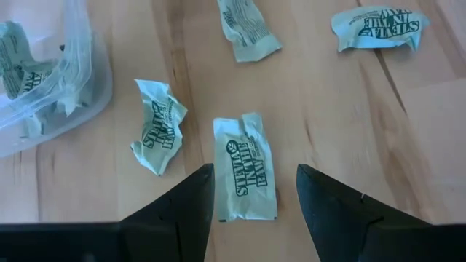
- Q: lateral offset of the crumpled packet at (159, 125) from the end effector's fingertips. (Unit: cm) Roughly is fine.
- 6 cm to the left
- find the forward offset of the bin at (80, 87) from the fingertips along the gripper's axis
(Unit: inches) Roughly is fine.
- 1 in
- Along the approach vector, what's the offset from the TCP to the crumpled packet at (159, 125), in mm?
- 40 mm
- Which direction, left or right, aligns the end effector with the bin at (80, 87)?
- Left
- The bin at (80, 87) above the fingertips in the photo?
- Yes
